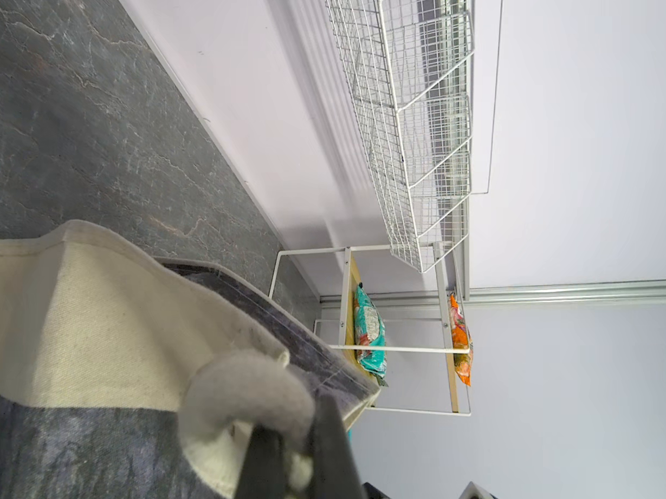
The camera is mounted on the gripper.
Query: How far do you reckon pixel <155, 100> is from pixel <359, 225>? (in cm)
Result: About 51.4 cm
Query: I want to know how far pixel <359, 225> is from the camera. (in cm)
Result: About 85.1 cm
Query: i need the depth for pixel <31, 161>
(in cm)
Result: About 29.0 cm
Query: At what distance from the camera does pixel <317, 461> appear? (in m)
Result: About 0.077 m
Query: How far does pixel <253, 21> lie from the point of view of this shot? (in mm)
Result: About 459 mm
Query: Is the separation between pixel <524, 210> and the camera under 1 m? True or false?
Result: True
